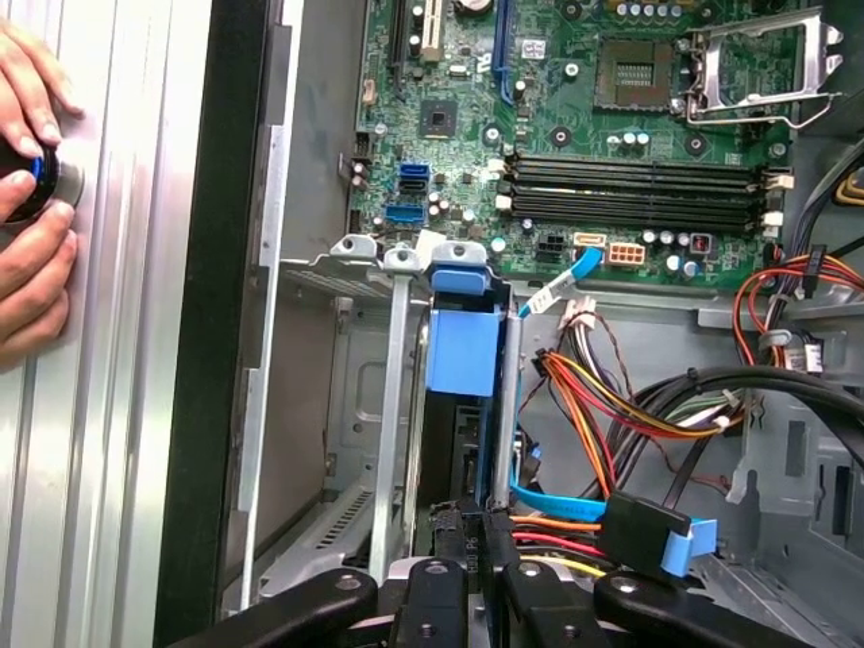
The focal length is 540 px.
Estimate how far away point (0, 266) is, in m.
0.317
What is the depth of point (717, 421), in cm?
25.5
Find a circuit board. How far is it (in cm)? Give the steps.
Pixel: (577, 93)
Endpoints: (358, 125), (785, 146)
Size in the image = sqrt((785 - 358)^2 + (146 - 125)^2) = 428 px
Physical size: about 24.6 cm
Depth = focal length * physical size / size in the image = 540 * 24.6 / 428 = 31.0 cm
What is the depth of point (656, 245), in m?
0.302
